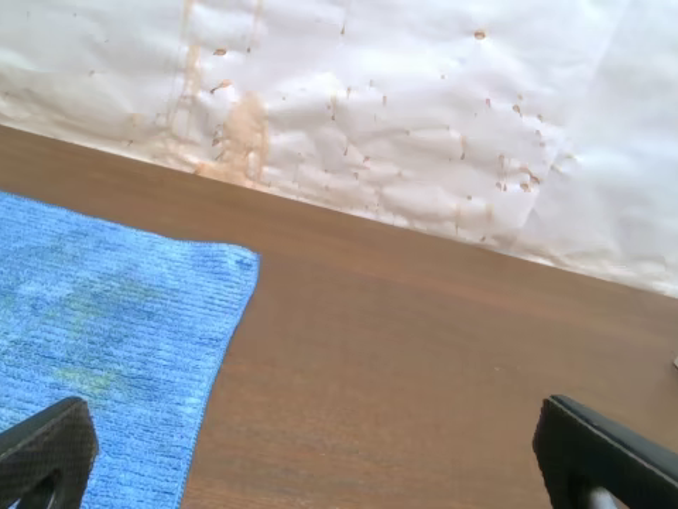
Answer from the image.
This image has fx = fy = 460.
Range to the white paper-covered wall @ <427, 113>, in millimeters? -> 573
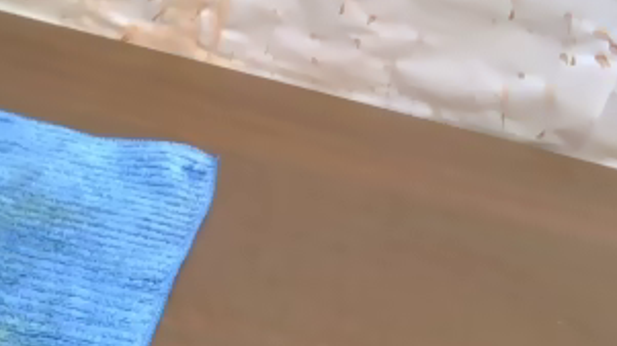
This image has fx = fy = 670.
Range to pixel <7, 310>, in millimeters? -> 307
